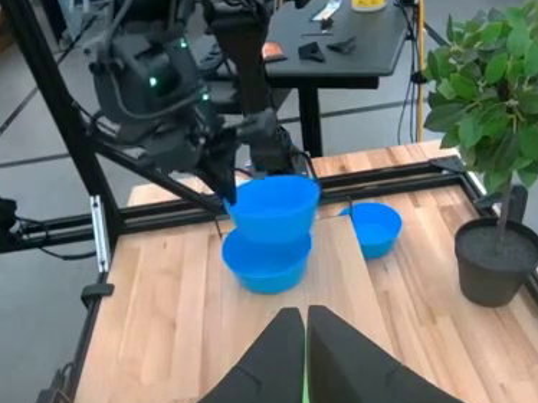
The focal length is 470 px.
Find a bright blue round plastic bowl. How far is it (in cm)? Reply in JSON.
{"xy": [272, 202], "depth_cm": 62.5}
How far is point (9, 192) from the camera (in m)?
2.817
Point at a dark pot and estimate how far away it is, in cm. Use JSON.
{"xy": [492, 278], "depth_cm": 66.5}
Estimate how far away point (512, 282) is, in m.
0.664
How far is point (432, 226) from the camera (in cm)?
87.6
